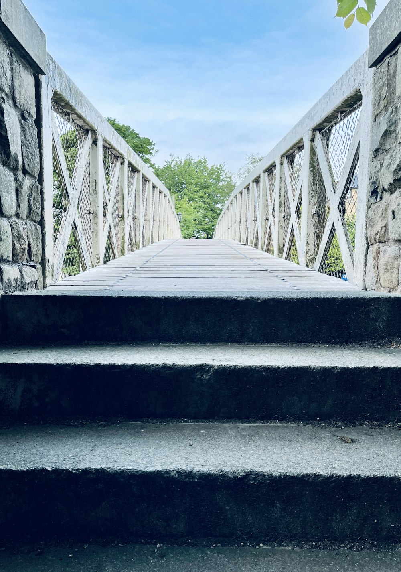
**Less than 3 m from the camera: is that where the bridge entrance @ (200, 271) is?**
No

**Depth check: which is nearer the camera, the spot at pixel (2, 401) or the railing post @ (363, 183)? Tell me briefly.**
The spot at pixel (2, 401) sits closer.

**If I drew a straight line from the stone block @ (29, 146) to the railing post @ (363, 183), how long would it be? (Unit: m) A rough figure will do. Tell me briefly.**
Best guess: 1.8 m.

